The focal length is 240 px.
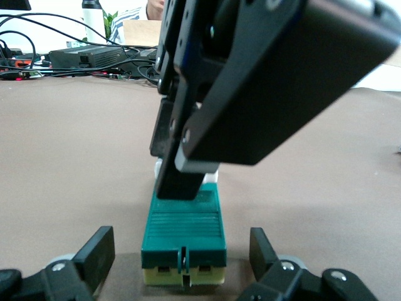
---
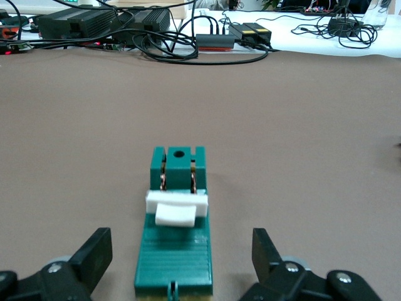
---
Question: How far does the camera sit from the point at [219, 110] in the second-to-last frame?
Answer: 3.1 inches

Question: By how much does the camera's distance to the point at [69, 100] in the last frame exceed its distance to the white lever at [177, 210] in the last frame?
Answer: 8.4 inches

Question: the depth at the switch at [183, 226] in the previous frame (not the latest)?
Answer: 5.3 inches

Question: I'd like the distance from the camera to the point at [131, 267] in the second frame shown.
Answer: 6.5 inches

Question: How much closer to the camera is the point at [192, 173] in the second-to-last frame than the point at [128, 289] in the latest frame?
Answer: 1.0 inches

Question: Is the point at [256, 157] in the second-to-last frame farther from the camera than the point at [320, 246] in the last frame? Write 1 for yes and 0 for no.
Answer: 0

